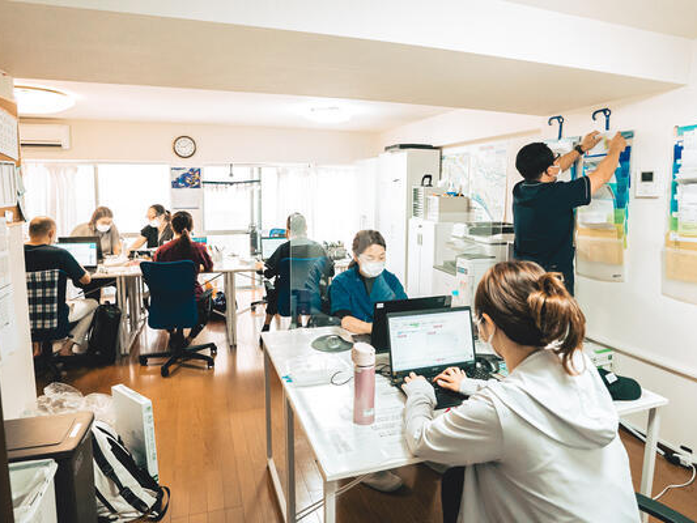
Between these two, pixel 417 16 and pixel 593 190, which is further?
pixel 593 190

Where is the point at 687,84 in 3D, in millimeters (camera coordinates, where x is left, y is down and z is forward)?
(-1846, -966, 2521)

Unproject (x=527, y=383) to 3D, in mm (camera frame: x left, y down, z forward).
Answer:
(-449, 306, 1155)

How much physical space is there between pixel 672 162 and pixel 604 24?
87 cm

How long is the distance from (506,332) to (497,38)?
1429 millimetres

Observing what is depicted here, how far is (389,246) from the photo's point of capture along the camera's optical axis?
6013 mm

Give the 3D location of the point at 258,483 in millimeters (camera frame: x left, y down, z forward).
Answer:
(478, 1174, 2425)

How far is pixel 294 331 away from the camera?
2.53 meters

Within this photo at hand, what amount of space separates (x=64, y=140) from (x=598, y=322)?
633 cm

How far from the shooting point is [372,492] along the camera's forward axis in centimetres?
235

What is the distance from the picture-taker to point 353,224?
673 cm

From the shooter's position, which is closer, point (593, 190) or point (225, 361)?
point (593, 190)

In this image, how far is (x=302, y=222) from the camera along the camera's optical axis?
11.0 feet

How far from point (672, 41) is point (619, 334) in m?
1.72

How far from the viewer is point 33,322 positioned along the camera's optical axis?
3.37m

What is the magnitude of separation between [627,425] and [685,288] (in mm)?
946

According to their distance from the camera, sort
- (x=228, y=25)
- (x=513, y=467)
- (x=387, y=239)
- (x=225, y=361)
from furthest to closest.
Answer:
(x=387, y=239)
(x=225, y=361)
(x=228, y=25)
(x=513, y=467)

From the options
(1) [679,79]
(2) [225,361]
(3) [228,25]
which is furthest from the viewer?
(2) [225,361]

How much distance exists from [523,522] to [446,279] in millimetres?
3163

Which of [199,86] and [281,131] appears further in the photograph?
[281,131]

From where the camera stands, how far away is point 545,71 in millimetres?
2258

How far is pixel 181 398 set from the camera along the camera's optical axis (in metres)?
3.39

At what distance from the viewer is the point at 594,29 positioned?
2262 millimetres
